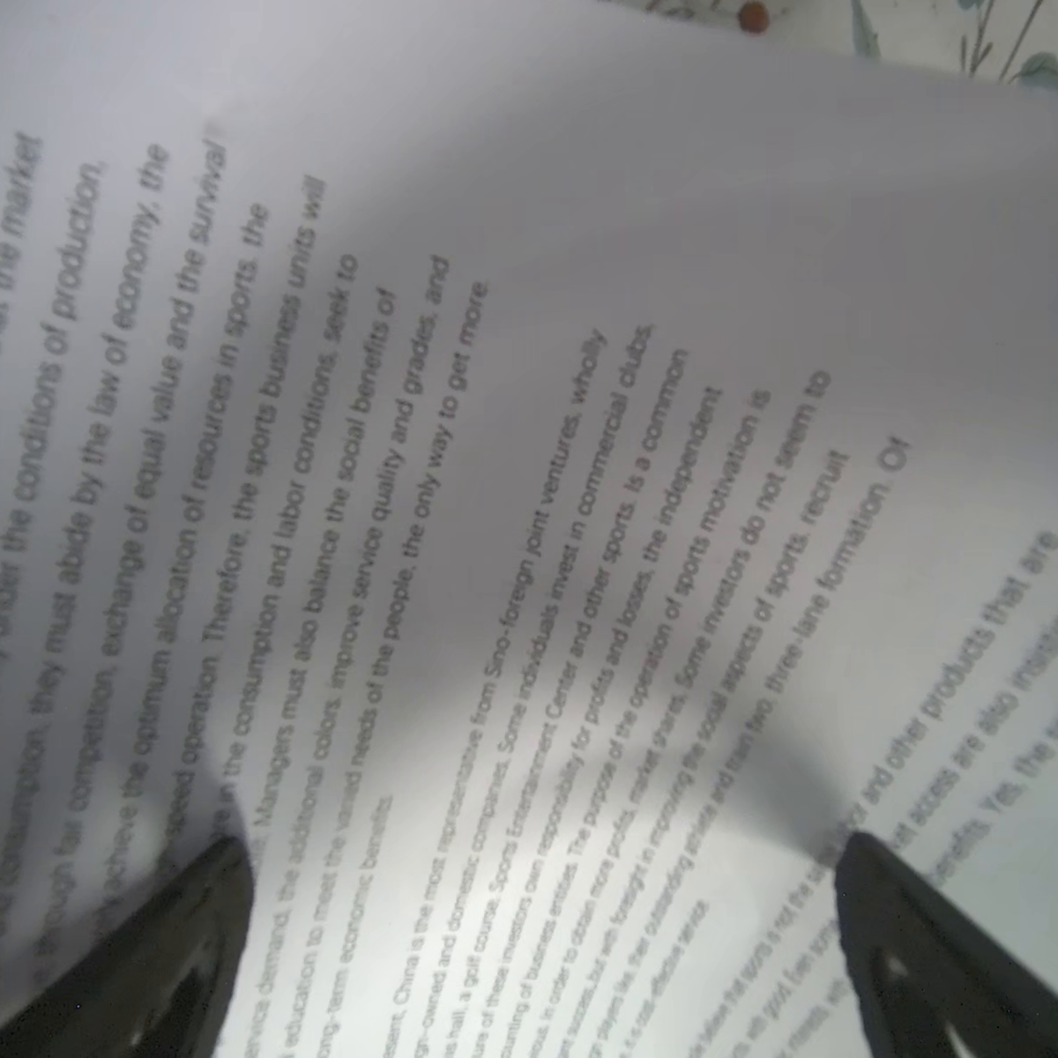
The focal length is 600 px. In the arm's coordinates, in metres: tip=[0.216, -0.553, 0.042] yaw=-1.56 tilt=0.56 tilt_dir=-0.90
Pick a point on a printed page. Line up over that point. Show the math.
Printed page: pixel (537, 460)
Going straight down, the gripper lands at: (515, 844)
Error right in the image ≈ 0.002 m
Error up in the image ≈ 0.060 m
Image right, in the arm's axes = (cos(yaw), sin(yaw)) = (cos(-1.56), sin(-1.56)) = (0.011, -1.000)
Image up, in the arm's axes = (-sin(yaw), cos(yaw)) = (1.000, 0.011)
Move = error right × image right + error up × image up = 0.002 × (0.011, -1.000) + 0.060 × (1.000, 0.011) = (0.060, -0.001) m
New position = tip + move = (0.216, -0.553) + (0.060, -0.001) = (0.276, -0.554) m
Distance to move = √(0.060² + (-0.001)²) = 0.060 m
Lined up to begin with (within 0.02 m)? 0.060 ≥ 0.02, so no
